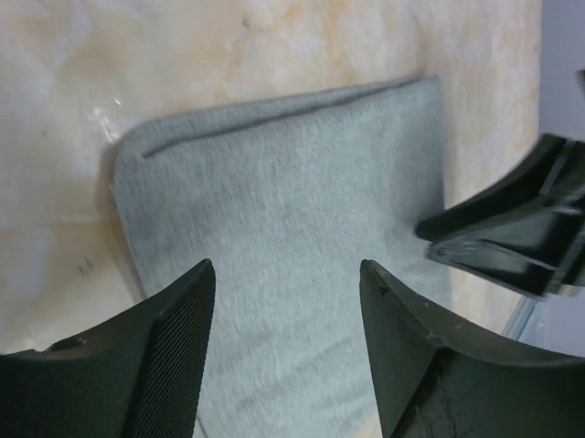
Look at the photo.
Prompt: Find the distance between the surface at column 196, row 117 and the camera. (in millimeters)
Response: around 169 mm

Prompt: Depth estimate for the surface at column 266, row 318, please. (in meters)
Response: around 0.217 m

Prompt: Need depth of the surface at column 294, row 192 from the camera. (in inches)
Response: around 8.6 in

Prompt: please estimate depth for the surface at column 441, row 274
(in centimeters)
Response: around 37.9 cm

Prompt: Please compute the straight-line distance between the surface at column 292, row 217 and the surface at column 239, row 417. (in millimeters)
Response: around 116 mm

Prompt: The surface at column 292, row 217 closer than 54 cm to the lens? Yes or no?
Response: yes

